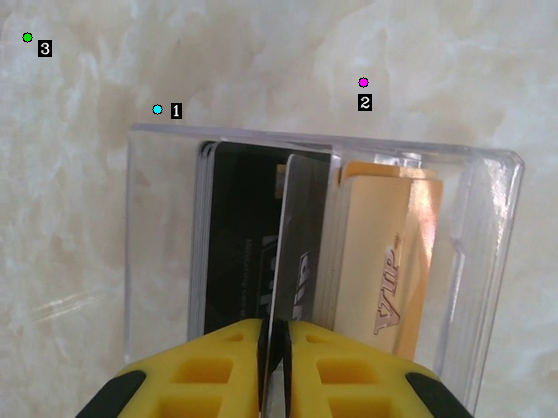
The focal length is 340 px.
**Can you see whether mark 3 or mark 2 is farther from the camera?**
Mark 3.

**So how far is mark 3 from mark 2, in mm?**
Approx. 237 millimetres.

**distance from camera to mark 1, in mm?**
Approx. 188 millimetres.

